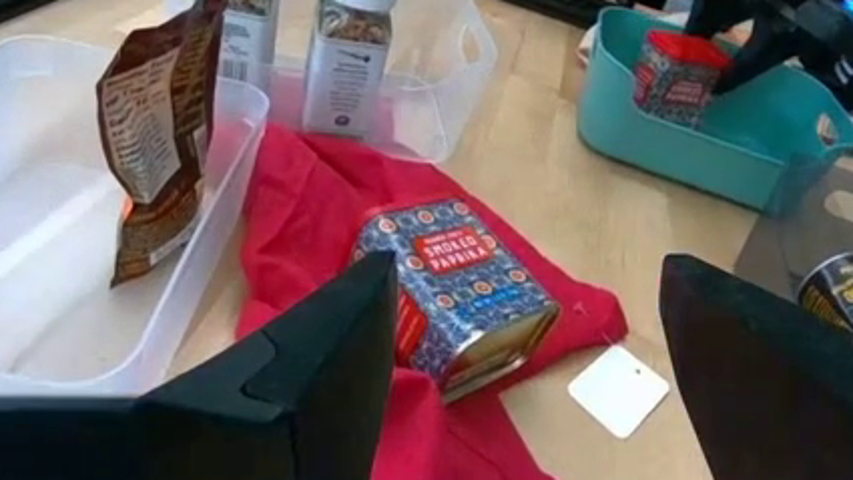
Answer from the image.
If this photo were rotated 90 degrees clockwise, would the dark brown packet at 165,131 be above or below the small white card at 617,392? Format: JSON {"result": "above"}
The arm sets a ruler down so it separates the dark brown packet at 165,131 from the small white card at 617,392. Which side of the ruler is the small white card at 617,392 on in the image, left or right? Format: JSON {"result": "right"}
